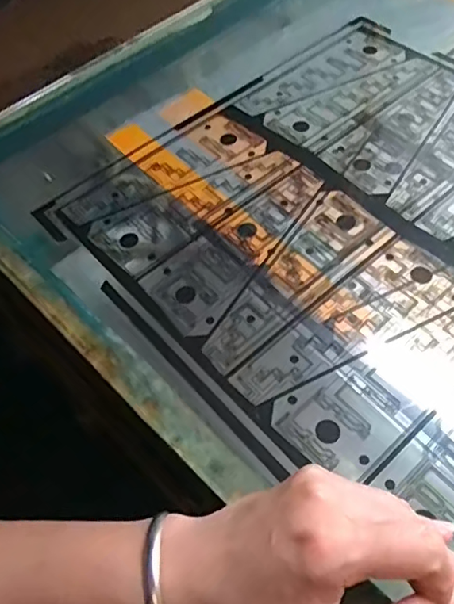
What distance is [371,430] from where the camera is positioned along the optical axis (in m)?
0.295

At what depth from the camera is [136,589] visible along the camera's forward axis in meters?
0.249

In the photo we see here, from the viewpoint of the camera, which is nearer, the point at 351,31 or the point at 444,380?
the point at 444,380

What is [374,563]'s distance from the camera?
204 mm

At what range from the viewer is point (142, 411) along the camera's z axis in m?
0.330

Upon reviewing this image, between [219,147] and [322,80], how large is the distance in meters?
0.117

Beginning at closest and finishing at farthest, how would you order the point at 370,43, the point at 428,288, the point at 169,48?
the point at 428,288 < the point at 370,43 < the point at 169,48

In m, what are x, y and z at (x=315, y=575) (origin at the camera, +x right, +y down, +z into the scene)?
(0.033, 0.101, 0.206)

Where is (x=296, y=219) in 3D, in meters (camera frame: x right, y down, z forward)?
(0.050, -0.059, 0.389)

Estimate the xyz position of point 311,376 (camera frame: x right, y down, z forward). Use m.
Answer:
(0.049, 0.043, 0.319)

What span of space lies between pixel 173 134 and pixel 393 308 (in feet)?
0.777

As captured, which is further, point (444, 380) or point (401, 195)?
point (401, 195)

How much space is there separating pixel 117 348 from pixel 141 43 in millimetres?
335

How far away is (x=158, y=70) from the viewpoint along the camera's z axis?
569 mm

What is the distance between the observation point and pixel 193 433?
0.315 meters

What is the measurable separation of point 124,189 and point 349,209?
0.548ft

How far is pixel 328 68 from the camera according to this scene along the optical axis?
0.484 metres

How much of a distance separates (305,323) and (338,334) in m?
0.021

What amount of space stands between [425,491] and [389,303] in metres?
0.114

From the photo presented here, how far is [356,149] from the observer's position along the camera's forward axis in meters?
0.421

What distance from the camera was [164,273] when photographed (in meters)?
0.382

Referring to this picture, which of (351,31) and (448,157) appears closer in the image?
(448,157)

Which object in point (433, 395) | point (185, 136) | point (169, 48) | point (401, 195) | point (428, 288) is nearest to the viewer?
point (433, 395)
